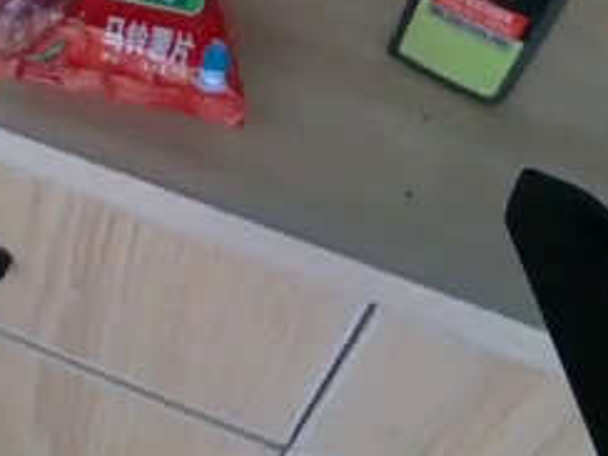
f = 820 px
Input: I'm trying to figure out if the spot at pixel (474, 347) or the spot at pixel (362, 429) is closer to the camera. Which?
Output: spot at pixel (474, 347)
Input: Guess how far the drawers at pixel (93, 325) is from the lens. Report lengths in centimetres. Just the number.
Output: 40.6
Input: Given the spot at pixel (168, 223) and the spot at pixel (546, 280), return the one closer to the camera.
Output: spot at pixel (546, 280)
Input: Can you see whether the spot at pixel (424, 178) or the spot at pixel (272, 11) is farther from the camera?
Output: spot at pixel (272, 11)
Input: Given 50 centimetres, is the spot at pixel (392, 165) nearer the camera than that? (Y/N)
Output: Y
